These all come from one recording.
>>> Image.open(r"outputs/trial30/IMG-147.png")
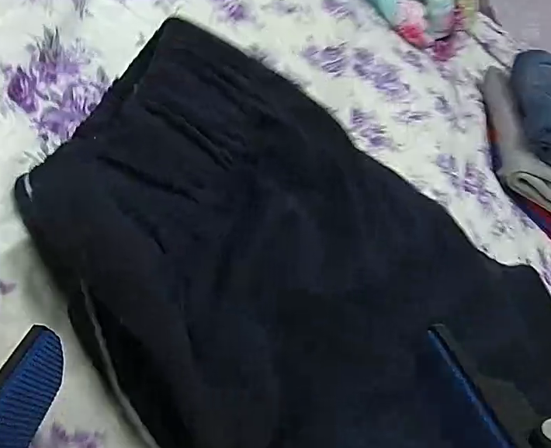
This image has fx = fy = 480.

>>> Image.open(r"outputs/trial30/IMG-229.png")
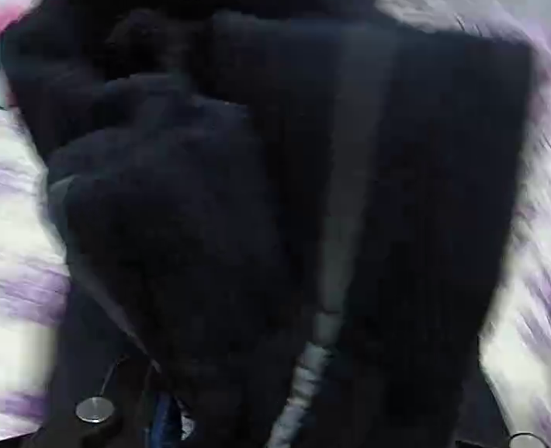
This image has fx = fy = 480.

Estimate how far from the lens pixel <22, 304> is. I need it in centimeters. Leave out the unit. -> 27
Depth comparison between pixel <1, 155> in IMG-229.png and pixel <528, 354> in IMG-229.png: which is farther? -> pixel <1, 155> in IMG-229.png
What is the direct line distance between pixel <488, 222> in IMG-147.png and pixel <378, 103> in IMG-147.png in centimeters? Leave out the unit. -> 16
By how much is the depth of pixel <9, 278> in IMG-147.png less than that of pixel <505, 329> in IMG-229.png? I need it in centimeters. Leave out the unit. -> 22
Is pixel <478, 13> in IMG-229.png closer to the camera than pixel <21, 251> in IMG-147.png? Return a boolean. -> false
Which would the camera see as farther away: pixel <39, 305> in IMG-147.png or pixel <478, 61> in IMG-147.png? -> pixel <478, 61> in IMG-147.png
